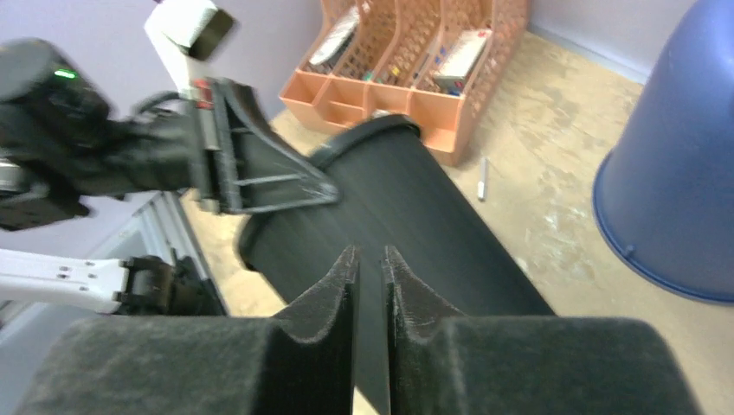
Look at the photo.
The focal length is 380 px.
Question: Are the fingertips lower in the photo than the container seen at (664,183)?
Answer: Yes.

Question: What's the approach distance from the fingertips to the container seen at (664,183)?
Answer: About 140 mm, forward only.

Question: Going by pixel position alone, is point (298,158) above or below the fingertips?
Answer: Point (298,158) appears above the fingertips in the photo.

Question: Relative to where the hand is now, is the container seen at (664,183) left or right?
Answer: That's right.

